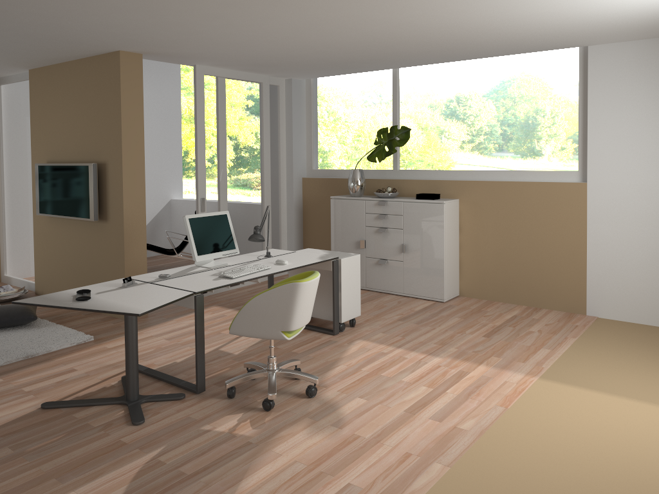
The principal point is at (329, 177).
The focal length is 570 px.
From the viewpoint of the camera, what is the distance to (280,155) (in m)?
7.53

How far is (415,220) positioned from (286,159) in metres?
2.16

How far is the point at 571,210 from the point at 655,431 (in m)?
2.69

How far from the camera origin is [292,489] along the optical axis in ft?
8.85

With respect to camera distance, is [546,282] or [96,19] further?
[546,282]

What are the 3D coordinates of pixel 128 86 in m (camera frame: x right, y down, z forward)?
(-1.96, -0.88, 5.53)

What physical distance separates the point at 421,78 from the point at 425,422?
4.27 meters

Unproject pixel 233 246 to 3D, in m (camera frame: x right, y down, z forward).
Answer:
(-0.81, 0.58, 4.79)

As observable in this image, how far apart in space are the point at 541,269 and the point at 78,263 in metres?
4.86

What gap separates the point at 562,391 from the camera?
379 centimetres

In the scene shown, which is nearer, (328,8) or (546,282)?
(328,8)

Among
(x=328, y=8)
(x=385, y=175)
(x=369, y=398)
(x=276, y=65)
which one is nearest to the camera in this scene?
(x=369, y=398)

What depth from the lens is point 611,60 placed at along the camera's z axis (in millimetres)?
5353

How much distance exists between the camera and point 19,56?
5710mm

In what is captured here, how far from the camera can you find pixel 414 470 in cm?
285

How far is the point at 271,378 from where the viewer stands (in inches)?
144

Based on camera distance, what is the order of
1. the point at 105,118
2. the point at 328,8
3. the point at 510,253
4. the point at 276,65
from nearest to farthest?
the point at 328,8 → the point at 105,118 → the point at 510,253 → the point at 276,65

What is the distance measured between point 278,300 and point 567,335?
2829 millimetres

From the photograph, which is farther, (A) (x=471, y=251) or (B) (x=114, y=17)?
(A) (x=471, y=251)

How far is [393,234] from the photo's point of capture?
6.43m

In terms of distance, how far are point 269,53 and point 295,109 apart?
1.91 metres

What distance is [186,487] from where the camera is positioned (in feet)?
8.91

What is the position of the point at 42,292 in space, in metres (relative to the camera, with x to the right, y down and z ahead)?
(-3.31, 1.34, 6.54)
